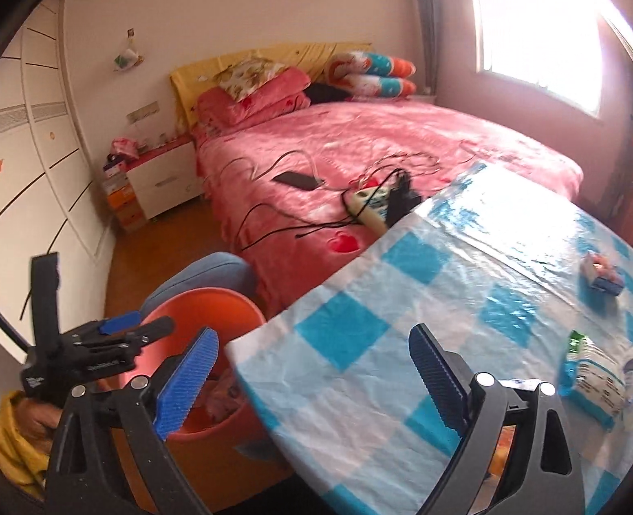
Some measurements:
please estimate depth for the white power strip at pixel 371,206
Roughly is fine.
448 millimetres

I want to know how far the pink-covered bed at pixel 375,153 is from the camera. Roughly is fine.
756 millimetres

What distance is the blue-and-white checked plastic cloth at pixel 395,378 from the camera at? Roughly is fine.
157 millimetres

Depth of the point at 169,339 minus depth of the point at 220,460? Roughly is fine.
-205 millimetres

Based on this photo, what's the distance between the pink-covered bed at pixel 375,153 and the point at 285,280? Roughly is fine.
549 millimetres

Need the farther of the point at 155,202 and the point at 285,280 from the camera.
the point at 155,202

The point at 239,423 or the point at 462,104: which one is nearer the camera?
the point at 239,423

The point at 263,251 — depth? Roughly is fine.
508 millimetres

